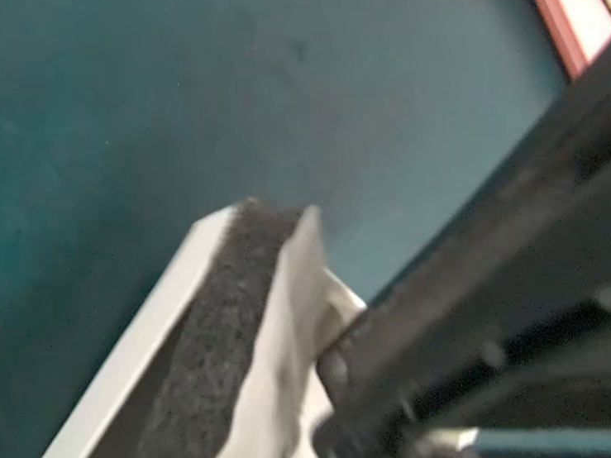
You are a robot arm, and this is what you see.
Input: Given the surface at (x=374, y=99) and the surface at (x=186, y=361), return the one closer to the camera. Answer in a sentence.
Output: Between the surface at (x=374, y=99) and the surface at (x=186, y=361), the one closer to the camera is the surface at (x=186, y=361).
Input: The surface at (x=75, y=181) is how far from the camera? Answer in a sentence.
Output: The distance between the lens and the surface at (x=75, y=181) is 0.129 m.
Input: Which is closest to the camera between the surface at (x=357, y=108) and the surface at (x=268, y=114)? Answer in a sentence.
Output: The surface at (x=357, y=108) and the surface at (x=268, y=114) differ in depth, and the closer of them is the surface at (x=268, y=114).
